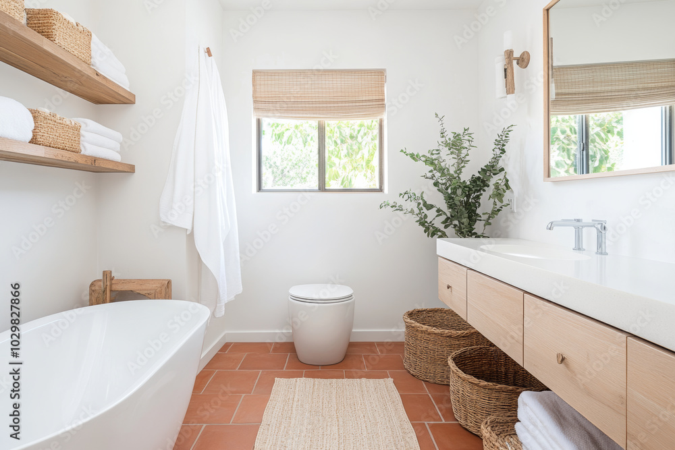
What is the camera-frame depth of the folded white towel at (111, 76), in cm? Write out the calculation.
Opposite edges: (91, 64), (129, 87)
True size across the line of sight ≈ 22.8 cm
Size in the image = √((129 - 91)² + (87 - 64)²) = 44 px
Focal length ≈ 370 px
Depth = focal length × true size / size in the image = 370 × 22.8 / 44 = 191.7 cm
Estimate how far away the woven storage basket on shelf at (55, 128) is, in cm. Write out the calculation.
Opposite edges: (29, 109), (80, 153)
True size across the line of sight ≈ 26.7 cm
Size in the image = √((80 - 29)² + (153 - 109)²) = 67 px
Depth = focal length × true size / size in the image = 370 × 26.7 / 67 = 147.4 cm
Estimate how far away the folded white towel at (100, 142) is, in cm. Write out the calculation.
Opposite edges: (80, 134), (120, 147)
True size across the line of sight ≈ 20.0 cm
Size in the image = √((120 - 80)² + (147 - 134)²) = 42 px
Depth = focal length × true size / size in the image = 370 × 20.0 / 42 = 176.2 cm
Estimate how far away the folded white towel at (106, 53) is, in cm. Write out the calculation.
Opposite edges: (91, 39), (125, 73)
True size across the line of sight ≈ 23.3 cm
Size in the image = √((125 - 91)² + (73 - 39)²) = 48 px
Depth = focal length × true size / size in the image = 370 × 23.3 / 48 = 179.6 cm
